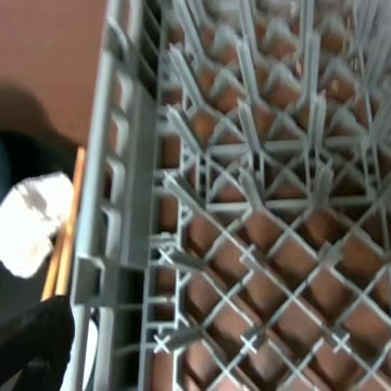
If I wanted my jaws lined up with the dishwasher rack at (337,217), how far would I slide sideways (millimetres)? 76 mm to the right
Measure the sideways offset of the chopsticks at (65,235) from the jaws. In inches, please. 7 in to the left
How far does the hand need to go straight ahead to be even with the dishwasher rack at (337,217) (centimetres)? 19 cm
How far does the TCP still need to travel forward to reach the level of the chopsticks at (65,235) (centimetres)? 21 cm
